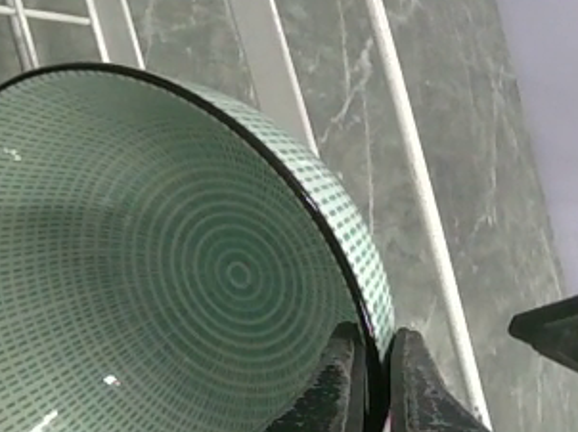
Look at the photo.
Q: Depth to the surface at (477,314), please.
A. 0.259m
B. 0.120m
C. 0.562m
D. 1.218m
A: C. 0.562m
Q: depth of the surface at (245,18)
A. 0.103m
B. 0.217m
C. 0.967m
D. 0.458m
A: B. 0.217m
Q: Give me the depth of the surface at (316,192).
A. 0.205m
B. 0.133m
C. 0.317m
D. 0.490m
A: B. 0.133m
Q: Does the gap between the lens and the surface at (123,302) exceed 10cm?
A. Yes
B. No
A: A. Yes
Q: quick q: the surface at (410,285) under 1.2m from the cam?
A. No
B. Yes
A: B. Yes
